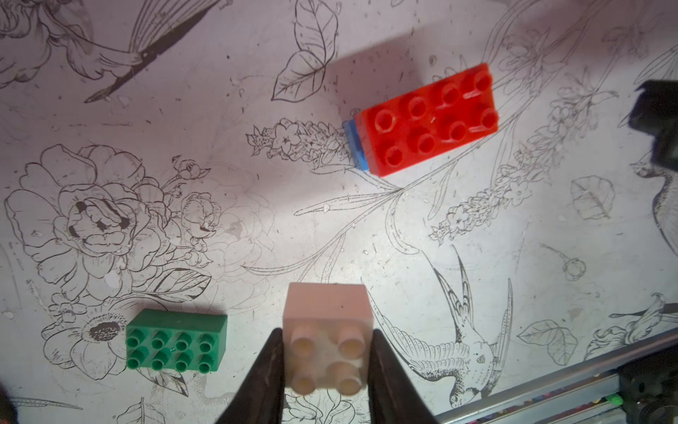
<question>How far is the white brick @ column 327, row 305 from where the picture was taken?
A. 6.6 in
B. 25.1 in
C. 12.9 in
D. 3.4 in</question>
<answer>D</answer>
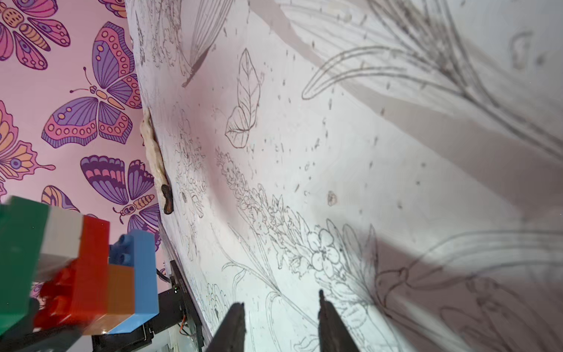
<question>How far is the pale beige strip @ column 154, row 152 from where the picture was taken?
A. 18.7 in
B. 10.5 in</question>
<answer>A</answer>
